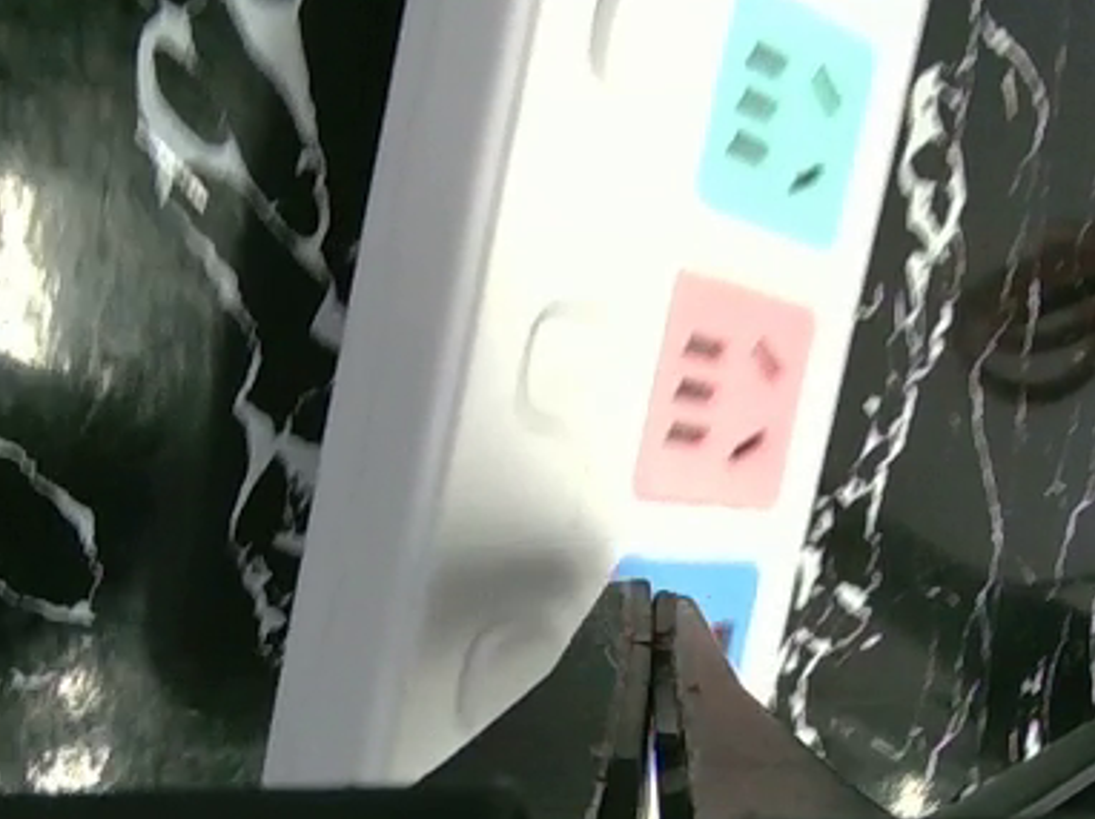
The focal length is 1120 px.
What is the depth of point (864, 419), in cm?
26.3
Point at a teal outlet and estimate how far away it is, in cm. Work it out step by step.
Location: (783, 138)
Opposite edges: (762, 227), (811, 9)
Size in pixels = √((811 - 762)² + (227 - 9)²) = 223 px
True size ≈ 3.2 cm
Depth = focal length · true size / size in pixels = 1120 · 3.2 / 223 = 16.1 cm
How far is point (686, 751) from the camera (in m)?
0.090
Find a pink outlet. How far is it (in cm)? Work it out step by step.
Location: (738, 345)
Opposite edges: (703, 502), (748, 289)
Size in pixels = √((748 - 703)² + (502 - 289)²) = 218 px
True size ≈ 3.2 cm
Depth = focal length · true size / size in pixels = 1120 · 3.2 / 218 = 16.4 cm
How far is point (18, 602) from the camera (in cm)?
14.6
